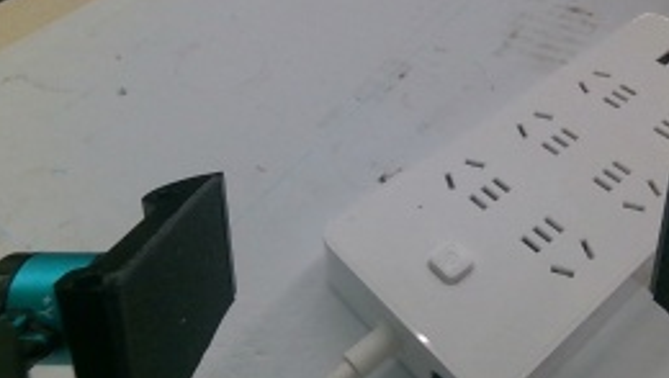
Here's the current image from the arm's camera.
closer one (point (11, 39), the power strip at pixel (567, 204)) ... The power strip at pixel (567, 204)
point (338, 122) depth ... 281 mm
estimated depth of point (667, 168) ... 206 mm
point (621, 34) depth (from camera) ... 263 mm
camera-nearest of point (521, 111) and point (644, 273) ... Point (644, 273)
